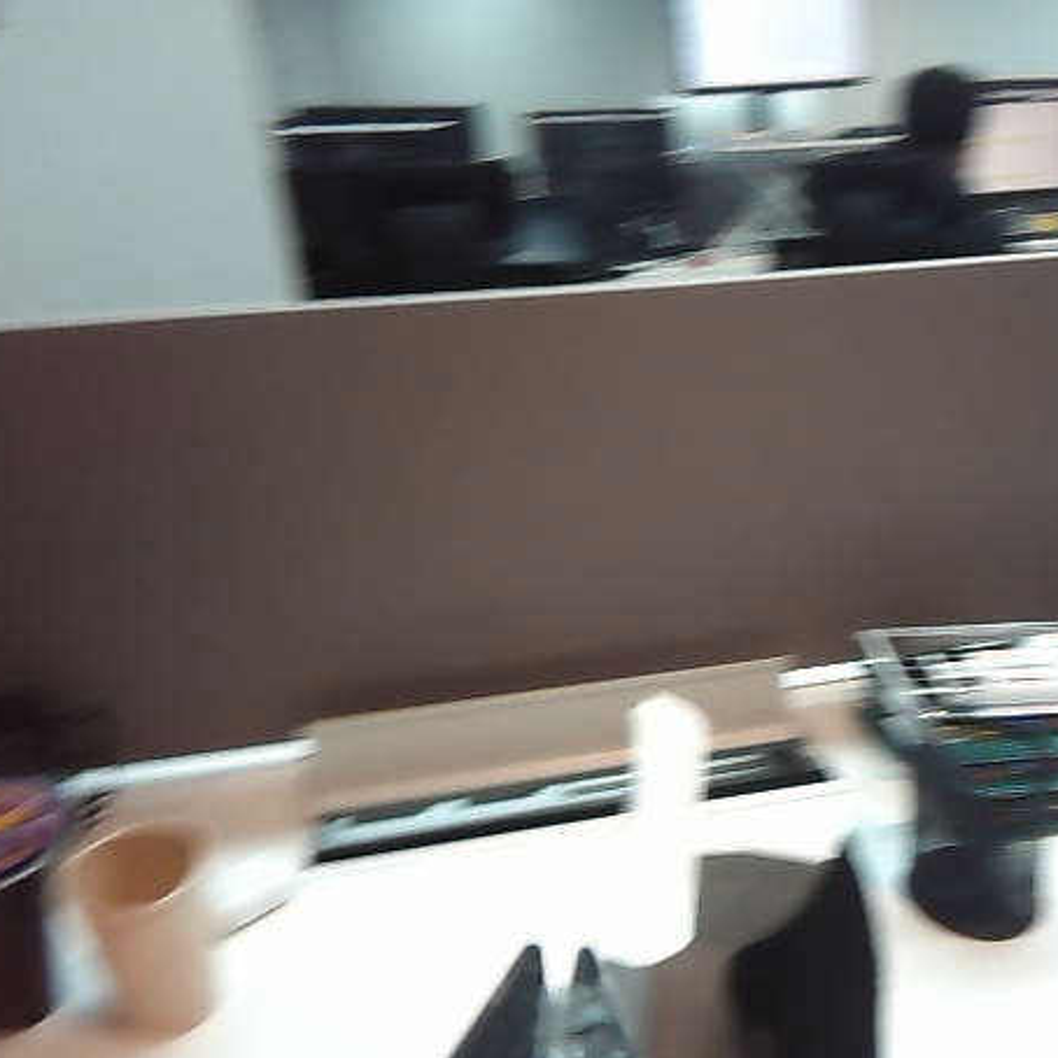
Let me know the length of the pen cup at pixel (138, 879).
I'd put the pen cup at pixel (138, 879) at 10.4 cm.
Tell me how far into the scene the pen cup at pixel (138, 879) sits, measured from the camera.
About 57.9 cm.
